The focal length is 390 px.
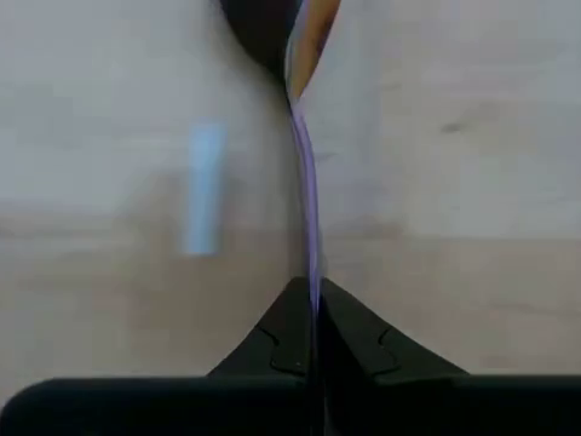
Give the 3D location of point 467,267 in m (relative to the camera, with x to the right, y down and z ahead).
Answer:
(0.060, 0.017, 0.137)

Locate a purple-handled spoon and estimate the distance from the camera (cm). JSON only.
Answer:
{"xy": [304, 182], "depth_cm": 12.8}

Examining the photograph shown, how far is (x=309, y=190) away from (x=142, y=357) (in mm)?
77

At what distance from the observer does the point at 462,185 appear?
135mm

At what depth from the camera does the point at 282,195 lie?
0.416ft

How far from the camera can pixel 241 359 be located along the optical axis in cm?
6.3

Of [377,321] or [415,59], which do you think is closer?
[377,321]

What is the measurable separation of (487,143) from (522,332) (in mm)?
67

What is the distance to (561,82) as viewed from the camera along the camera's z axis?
0.451ft

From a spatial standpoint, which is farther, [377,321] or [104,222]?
[104,222]

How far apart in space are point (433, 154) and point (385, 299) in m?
0.051

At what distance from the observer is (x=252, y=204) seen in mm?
125

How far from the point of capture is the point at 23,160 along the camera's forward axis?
11.8cm

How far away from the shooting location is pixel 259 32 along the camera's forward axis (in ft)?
0.398

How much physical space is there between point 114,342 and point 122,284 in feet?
0.063

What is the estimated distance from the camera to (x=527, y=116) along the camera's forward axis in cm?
13.7

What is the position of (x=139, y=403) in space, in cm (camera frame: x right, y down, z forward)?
(-1.4, 1.7, 3.4)

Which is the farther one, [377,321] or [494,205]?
[494,205]
